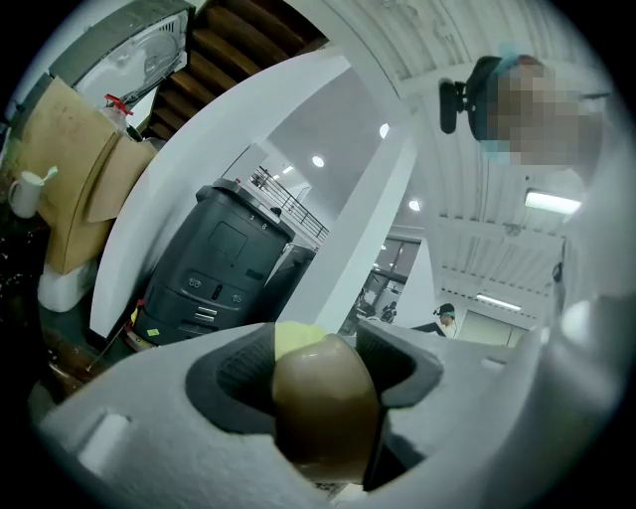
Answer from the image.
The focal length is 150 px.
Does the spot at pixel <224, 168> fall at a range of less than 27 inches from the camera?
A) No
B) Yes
A
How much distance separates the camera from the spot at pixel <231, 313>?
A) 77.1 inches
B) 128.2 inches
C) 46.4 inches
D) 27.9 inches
D
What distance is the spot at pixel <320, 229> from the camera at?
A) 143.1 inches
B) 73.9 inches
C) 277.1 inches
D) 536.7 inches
C
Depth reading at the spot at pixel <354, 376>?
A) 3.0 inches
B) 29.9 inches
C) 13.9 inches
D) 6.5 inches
A
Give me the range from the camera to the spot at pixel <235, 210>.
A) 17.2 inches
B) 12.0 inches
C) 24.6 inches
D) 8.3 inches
C
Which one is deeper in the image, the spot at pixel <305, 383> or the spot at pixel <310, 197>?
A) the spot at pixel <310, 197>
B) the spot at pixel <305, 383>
A
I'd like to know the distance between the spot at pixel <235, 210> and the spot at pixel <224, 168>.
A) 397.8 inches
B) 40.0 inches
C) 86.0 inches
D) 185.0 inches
B
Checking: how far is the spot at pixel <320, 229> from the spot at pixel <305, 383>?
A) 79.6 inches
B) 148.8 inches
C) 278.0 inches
C
